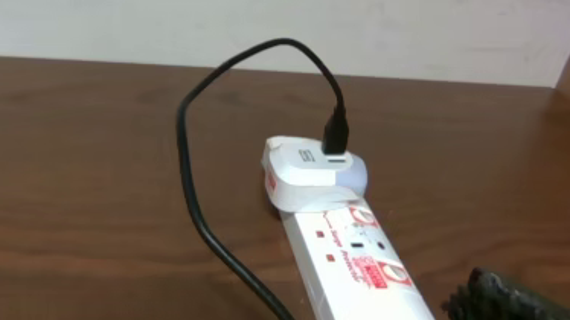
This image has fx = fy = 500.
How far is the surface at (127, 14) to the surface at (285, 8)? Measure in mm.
190
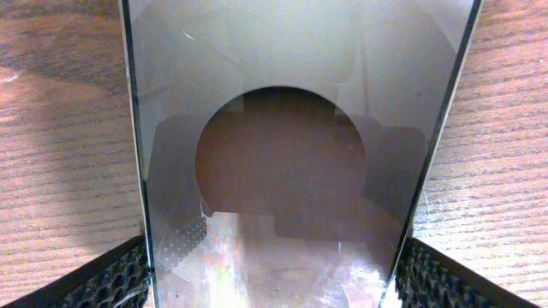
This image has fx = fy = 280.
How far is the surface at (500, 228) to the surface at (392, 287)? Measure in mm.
41
